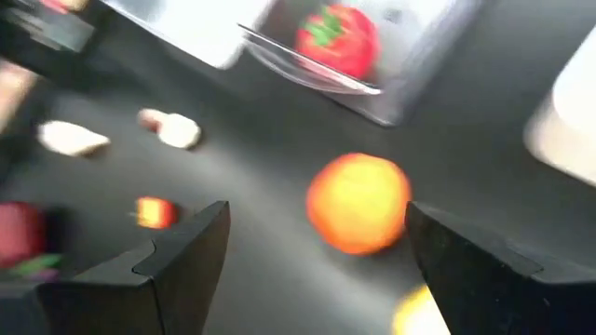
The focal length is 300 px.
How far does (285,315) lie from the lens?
0.890 ft

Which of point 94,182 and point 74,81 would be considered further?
point 74,81

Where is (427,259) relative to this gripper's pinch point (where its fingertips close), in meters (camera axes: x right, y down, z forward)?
(0.030, 0.010, -0.015)

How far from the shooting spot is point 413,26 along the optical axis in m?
0.29

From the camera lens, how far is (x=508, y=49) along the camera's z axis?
0.26 metres

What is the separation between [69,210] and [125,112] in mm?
154

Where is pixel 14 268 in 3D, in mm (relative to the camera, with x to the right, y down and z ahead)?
(-359, 130, 382)

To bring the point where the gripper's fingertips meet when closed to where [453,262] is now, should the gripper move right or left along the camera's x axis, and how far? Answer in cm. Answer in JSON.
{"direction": "right", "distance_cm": 3.2}

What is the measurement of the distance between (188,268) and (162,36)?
1.290ft

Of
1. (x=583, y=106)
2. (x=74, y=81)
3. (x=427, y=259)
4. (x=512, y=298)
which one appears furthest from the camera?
(x=74, y=81)

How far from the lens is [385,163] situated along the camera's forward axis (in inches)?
8.81

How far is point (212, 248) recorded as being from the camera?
0.287 ft

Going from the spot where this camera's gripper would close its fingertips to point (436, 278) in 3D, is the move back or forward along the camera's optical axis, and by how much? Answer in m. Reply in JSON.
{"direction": "back", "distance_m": 0.019}

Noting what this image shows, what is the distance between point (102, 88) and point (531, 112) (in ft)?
1.73

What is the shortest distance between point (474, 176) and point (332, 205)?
12.3 centimetres

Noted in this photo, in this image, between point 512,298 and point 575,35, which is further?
point 575,35

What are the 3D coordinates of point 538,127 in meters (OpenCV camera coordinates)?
(0.174, -0.028, 0.214)

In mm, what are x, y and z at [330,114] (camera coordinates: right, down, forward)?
(34, -51, 303)

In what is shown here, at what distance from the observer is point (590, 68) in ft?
0.55

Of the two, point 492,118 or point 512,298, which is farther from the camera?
point 492,118

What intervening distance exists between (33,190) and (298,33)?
45.2 cm

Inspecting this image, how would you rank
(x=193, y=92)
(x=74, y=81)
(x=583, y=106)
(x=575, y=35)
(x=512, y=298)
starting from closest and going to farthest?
(x=512, y=298)
(x=583, y=106)
(x=575, y=35)
(x=193, y=92)
(x=74, y=81)

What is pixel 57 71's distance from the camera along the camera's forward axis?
47.3 centimetres

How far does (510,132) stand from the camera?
24.2 cm

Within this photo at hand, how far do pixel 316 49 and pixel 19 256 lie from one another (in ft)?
1.42

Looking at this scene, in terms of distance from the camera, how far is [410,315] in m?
0.21

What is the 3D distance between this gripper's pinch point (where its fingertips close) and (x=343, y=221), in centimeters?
10.8
